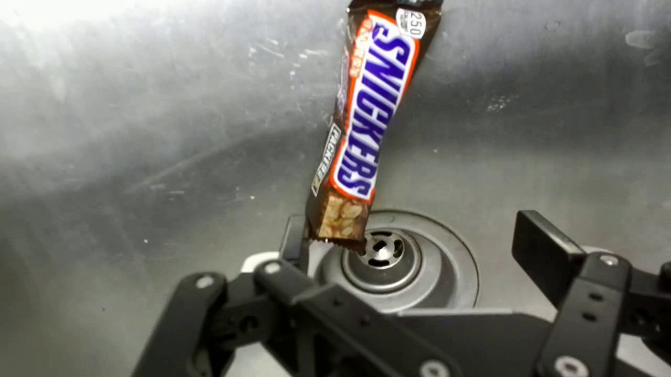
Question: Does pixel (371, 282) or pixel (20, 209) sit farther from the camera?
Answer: Pixel (371, 282).

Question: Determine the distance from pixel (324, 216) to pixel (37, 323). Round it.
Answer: 19 centimeters.

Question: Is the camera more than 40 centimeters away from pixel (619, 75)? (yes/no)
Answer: No.

